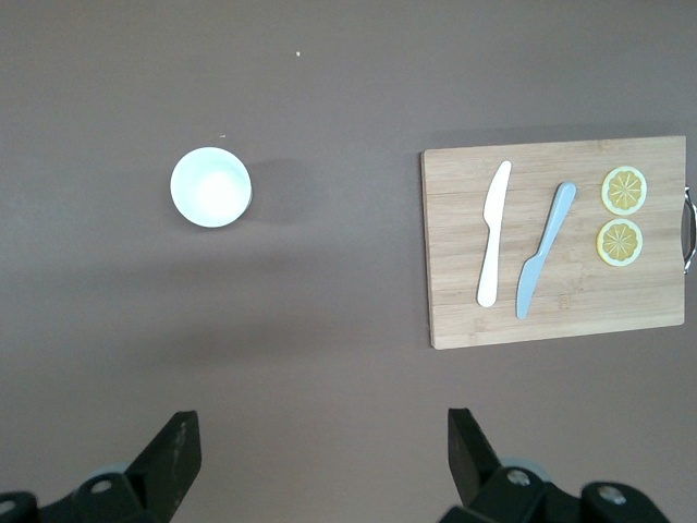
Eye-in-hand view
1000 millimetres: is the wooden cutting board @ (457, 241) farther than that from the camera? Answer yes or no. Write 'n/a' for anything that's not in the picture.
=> no
